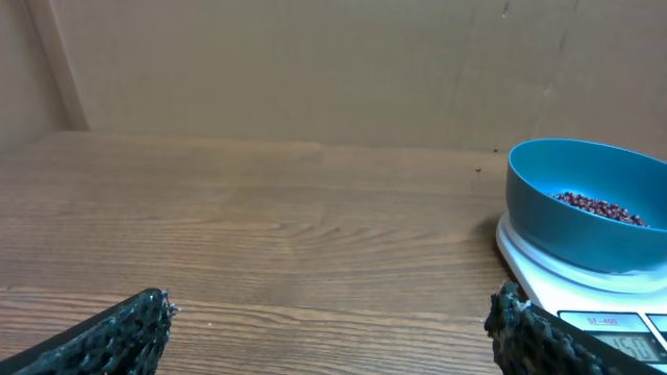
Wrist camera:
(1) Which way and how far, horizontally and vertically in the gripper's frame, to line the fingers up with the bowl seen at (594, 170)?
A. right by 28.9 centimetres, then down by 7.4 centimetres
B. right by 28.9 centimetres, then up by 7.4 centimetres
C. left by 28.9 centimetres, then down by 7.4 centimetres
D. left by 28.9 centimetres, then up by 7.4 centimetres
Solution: A
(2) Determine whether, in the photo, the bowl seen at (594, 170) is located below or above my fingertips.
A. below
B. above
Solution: B
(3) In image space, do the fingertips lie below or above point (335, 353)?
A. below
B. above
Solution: B
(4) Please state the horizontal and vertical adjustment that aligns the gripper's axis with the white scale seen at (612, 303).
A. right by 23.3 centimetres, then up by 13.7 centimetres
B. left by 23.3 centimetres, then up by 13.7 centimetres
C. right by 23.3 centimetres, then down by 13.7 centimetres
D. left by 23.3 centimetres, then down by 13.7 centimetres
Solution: C
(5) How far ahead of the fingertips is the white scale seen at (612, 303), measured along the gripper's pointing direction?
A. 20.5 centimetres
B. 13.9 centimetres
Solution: B
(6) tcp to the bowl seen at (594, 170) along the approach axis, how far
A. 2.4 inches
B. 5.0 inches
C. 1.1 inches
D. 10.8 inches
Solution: D
